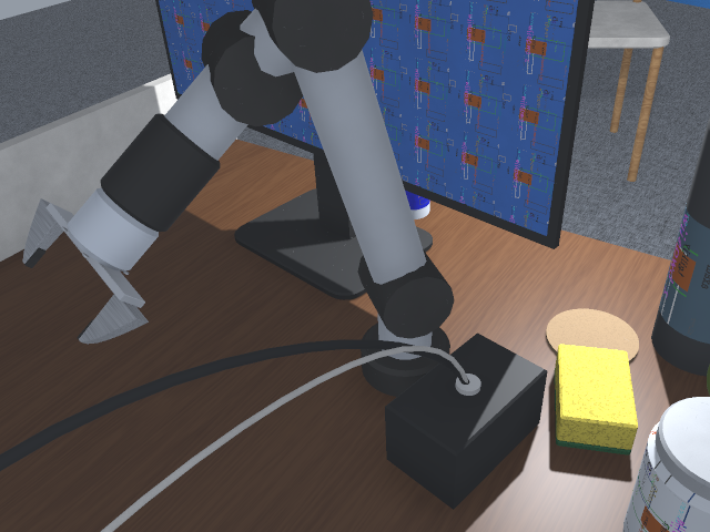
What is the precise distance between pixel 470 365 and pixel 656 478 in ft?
0.572

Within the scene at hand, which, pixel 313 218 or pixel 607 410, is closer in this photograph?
pixel 607 410

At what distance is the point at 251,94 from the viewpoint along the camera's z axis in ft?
1.584

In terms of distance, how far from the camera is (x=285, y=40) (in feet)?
1.401

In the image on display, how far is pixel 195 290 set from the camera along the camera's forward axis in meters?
0.798

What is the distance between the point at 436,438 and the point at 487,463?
0.068 meters

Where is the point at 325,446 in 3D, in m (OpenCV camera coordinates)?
(-0.026, 0.159, 0.599)

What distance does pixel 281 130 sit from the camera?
83.4cm

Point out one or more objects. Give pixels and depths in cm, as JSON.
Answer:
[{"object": "monitor", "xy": [444, 118], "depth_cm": 64.1}, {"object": "coaster", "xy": [591, 331], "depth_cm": 69.8}, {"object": "sponge", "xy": [594, 399], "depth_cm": 57.9}]

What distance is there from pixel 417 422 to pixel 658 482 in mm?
173

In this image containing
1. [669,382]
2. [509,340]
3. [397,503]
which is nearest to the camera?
[397,503]

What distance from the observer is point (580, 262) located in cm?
80.6

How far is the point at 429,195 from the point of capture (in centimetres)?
70.2

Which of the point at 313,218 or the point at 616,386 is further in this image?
the point at 313,218

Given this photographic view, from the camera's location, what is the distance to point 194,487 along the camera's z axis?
0.570 meters

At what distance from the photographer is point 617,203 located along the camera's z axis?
2.075 m

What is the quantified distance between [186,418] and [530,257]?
441 millimetres

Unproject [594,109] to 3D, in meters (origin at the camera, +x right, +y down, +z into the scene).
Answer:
(0.944, -0.620, 2.671)
